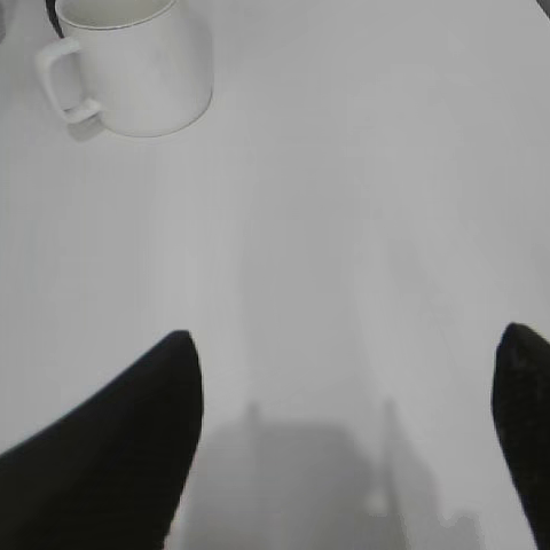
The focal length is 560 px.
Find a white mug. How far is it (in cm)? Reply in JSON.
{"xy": [130, 62], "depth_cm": 35.8}
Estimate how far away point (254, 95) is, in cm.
42.6
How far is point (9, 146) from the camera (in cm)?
40.0
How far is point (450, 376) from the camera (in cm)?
29.1
